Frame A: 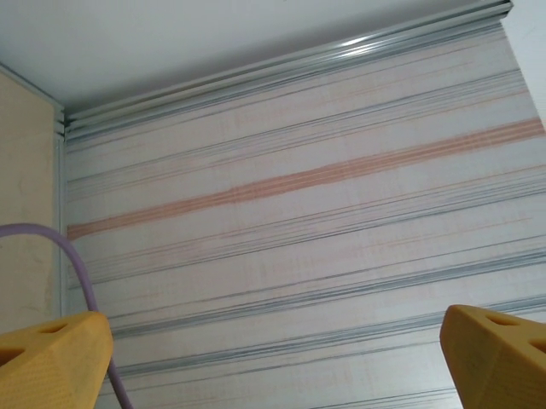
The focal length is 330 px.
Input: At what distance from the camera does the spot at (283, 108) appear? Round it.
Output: It's 70cm away.
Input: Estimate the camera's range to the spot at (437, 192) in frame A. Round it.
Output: It's 61cm away.
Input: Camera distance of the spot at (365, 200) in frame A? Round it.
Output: Approximately 63cm.
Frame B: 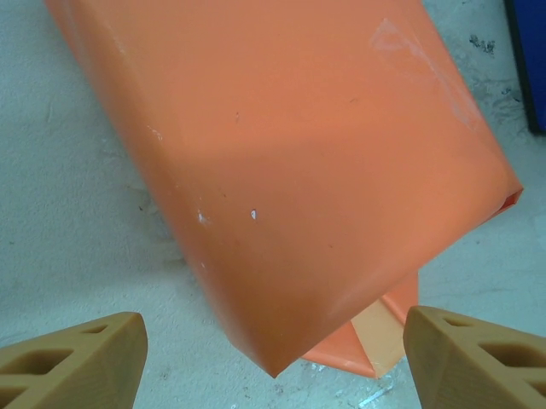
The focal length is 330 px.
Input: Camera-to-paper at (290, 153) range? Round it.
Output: The camera is 12cm from the paper at (290, 153).
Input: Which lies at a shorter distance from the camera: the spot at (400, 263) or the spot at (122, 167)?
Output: Pretty sure it's the spot at (400, 263).
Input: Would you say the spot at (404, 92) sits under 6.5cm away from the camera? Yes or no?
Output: No
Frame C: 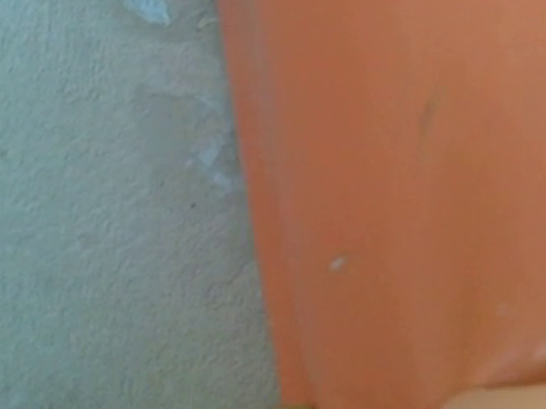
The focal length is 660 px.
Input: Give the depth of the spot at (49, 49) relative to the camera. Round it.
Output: It's 11cm away.
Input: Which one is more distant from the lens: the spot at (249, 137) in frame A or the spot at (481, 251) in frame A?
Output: Probably the spot at (249, 137) in frame A.
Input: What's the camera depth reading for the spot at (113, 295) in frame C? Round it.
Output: I'd say 11cm.
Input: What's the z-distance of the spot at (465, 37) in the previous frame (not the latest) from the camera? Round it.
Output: It's 28cm away.
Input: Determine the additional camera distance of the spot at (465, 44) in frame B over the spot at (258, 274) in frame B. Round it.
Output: Around 17cm deeper.
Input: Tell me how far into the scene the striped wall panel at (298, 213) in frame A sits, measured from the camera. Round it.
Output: It's about 65cm away.
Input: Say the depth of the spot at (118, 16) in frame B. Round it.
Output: Approximately 11cm.
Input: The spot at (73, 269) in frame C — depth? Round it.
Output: 11cm or so.
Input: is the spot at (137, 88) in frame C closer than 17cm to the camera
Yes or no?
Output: Yes
